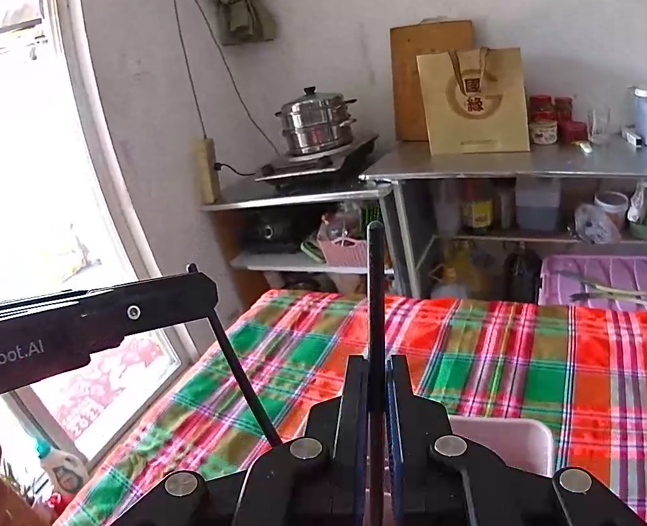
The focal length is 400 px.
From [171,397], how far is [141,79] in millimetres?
1112

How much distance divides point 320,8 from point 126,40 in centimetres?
74.3

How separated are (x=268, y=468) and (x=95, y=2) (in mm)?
1444

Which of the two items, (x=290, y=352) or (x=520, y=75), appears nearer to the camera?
(x=290, y=352)

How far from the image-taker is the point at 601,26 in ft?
2.99

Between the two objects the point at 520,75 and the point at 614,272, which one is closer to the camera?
the point at 520,75

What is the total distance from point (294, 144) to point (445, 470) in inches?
53.06

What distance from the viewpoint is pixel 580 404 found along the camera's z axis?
1.039 ft

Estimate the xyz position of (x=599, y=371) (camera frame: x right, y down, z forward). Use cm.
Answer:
(28.8, 11.6, 34.1)

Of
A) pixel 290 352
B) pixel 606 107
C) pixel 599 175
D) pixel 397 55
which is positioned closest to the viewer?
pixel 290 352

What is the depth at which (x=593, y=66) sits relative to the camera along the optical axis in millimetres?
993

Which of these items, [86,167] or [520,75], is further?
[86,167]

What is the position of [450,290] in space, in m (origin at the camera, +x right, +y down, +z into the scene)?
(0.457, 0.099, 1.400)

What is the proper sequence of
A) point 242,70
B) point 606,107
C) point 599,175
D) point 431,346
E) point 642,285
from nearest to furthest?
1. point 431,346
2. point 599,175
3. point 642,285
4. point 606,107
5. point 242,70

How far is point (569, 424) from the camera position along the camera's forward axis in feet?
0.99

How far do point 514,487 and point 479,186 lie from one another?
1363mm

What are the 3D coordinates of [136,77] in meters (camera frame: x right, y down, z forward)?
(-0.641, -0.610, 1.137)

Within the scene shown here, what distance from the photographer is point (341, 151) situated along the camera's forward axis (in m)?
1.24

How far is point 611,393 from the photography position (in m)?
0.31

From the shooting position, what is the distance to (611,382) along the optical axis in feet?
1.05

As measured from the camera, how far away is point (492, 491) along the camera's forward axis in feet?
0.20

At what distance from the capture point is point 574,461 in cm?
26.8

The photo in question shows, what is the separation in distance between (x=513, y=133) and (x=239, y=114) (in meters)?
1.05
